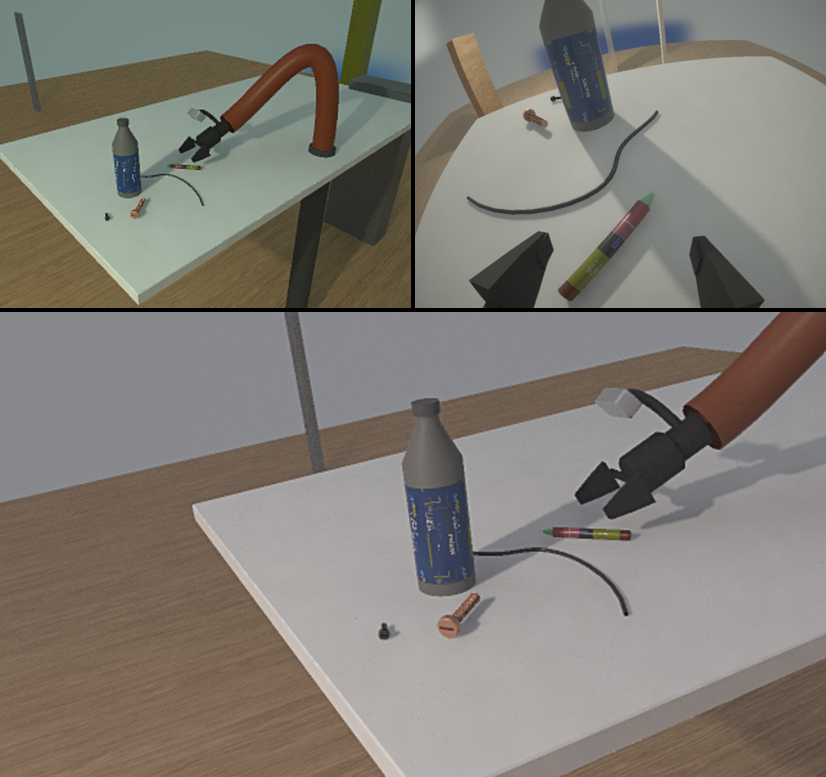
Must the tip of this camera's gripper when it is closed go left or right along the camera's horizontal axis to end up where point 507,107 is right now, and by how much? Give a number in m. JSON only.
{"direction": "left", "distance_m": 0.275}

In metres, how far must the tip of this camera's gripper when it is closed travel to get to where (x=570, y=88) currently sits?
0.19

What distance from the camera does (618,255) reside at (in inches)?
5.32

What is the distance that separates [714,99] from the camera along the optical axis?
276mm

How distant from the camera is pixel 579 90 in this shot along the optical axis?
0.22 m

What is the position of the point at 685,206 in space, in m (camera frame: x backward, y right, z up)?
(-0.155, 0.054, -0.045)

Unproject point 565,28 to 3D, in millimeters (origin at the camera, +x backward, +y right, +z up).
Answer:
(-174, -60, 132)

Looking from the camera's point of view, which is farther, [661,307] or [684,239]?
[684,239]

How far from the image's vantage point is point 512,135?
30.4 cm

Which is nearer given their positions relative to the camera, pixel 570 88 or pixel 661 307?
pixel 661 307

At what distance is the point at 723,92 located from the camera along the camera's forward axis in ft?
0.95

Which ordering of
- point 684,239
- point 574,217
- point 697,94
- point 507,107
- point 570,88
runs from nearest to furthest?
1. point 684,239
2. point 574,217
3. point 570,88
4. point 697,94
5. point 507,107

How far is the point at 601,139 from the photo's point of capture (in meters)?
0.25

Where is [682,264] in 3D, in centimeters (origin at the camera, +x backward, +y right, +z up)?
(-12.0, 4.3, -7.9)

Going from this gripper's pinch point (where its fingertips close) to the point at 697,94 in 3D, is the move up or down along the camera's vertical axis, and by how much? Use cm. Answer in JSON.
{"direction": "up", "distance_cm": 15.2}

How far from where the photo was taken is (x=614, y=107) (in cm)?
30.3

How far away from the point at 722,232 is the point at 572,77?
0.22m

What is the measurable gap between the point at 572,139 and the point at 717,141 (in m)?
0.18

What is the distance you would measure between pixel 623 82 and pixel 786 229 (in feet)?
1.18

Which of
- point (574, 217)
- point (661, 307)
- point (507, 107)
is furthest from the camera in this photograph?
point (507, 107)

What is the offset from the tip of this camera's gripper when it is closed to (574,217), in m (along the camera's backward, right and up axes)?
(-0.062, -0.040, -0.002)

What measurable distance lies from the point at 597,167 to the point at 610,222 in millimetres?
69

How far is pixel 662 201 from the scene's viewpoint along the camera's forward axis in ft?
0.54

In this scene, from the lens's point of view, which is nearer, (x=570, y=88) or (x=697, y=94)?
(x=570, y=88)

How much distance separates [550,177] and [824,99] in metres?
0.52

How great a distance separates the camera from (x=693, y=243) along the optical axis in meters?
0.10

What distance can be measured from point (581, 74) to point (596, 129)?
3.12 inches
